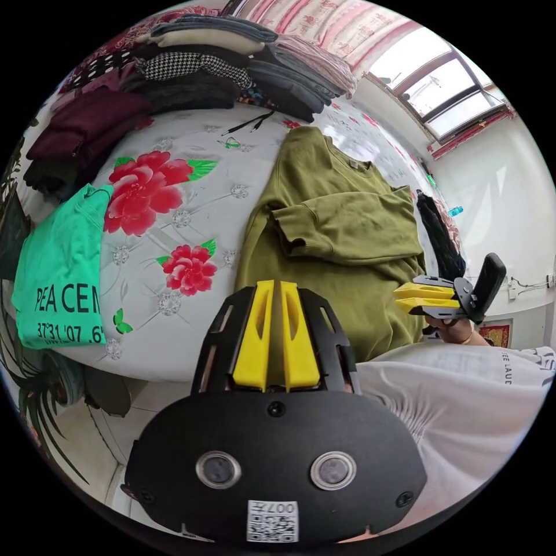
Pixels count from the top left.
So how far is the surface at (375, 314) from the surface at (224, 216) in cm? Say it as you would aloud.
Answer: thirty-nine centimetres
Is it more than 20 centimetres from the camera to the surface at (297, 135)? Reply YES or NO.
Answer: YES
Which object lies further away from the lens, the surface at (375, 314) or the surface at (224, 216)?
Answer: the surface at (375, 314)
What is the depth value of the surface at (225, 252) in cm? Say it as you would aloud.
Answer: twenty-seven centimetres
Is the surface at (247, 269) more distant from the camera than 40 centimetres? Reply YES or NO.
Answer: NO
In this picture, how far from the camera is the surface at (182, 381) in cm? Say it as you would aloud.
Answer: twenty-one centimetres
